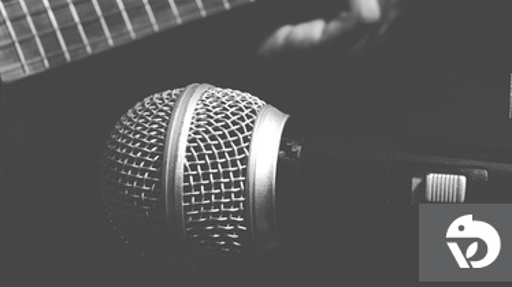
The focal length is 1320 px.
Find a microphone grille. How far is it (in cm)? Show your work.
Location: (199, 174)
Opposite edges: (156, 256), (211, 86)
Span in the image = sqrt((211 - 156)**2 + (256 - 86)**2) = 179 px
True span ~ 5.5 cm
Depth = focal length * true span / span in the image = 1320 * 5.5 / 179 = 40.6 cm
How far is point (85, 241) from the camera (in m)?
0.593
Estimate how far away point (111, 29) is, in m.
0.547
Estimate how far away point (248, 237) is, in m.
0.398
